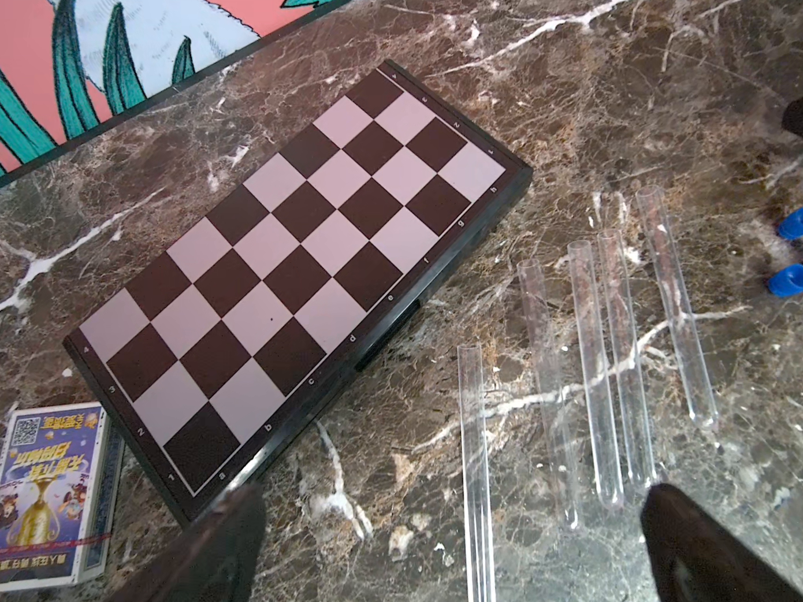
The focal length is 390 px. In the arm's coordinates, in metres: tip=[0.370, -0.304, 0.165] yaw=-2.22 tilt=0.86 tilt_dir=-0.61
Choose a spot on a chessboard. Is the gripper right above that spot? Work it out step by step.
Chessboard: pixel (251, 322)
Going straight down, the gripper lands at: (457, 472)
Error right in the picture ≈ -0.123 m
Error up in the picture ≈ 0.078 m
Picture right, in the arm's axes = (cos(yaw), sin(yaw)) = (cos(-2.22), sin(-2.22)) = (-0.605, -0.797)
Picture up, in the arm's axes = (-sin(yaw), cos(yaw)) = (0.797, -0.605)
Move = error right × picture right + error up × picture up = -0.123 × (-0.605, -0.797) + 0.078 × (0.797, -0.605) = (0.137, 0.051) m
New position = tip + move = (0.370, -0.304) + (0.137, 0.051) = (0.507, -0.253) m
Length of the move = √(0.137² + 0.051²) = 0.146 m
Lined up (within 0.02 m)? 0.146 ≥ 0.02, so no
